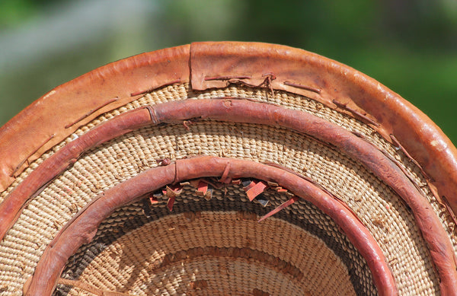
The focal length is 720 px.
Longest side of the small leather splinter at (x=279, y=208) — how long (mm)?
27 mm
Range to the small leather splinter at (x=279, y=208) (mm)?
412 mm
